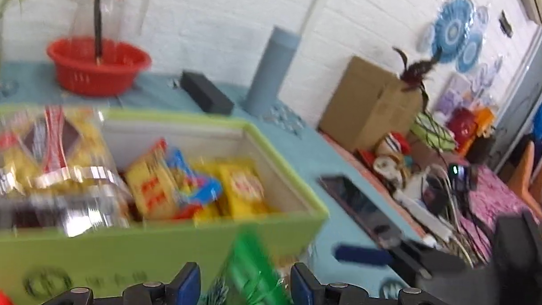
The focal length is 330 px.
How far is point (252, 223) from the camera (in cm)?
24.0
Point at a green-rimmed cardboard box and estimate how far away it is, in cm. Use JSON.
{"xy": [32, 265], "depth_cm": 16.8}
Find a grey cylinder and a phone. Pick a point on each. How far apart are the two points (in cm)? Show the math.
Grey cylinder: at (283, 43), depth ≈ 58.3 cm
Phone: at (375, 223), depth ≈ 48.0 cm
Offset across the image ≈ 35.1 cm
Depth offset = 58.3 − 48.0 = 10.3 cm
Total distance = √(offset across the image² + depth offset²) = √(35.1² + 10.3²) = 36.6 cm
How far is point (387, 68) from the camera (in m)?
0.984
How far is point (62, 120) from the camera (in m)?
0.226
